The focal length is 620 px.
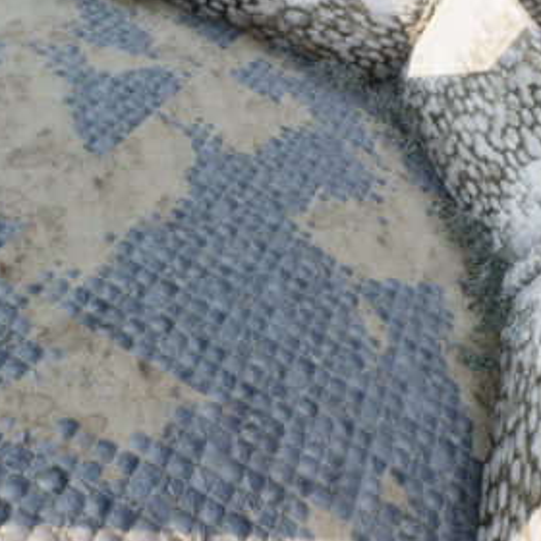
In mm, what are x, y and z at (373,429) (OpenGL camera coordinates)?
(1241, -1916, -7604)

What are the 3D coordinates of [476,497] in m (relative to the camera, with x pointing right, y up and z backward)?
(2.43, -2.68, -7.52)

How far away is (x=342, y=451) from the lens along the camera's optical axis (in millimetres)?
7262

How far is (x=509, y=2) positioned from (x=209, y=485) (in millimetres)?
9153

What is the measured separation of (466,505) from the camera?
292 inches

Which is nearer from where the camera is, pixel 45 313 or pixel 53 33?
pixel 45 313

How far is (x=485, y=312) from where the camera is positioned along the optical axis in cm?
976

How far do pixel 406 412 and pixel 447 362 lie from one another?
1225 millimetres

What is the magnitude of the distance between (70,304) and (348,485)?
12.4 feet

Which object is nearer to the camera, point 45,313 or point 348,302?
point 45,313

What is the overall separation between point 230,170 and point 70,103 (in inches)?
106

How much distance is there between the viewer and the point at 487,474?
7666 mm

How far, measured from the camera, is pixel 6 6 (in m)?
10.4

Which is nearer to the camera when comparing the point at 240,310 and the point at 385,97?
the point at 240,310

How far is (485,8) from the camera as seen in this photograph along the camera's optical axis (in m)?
10.9

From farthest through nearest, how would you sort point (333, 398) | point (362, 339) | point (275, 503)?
point (362, 339) → point (333, 398) → point (275, 503)

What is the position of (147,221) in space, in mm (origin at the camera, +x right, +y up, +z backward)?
(-1696, 689, -8434)

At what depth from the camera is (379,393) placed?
8.00 metres

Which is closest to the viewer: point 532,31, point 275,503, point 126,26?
point 275,503

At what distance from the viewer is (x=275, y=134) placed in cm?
1083

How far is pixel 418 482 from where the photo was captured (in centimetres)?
737

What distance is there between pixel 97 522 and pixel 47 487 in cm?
58

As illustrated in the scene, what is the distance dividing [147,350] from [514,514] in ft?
14.3
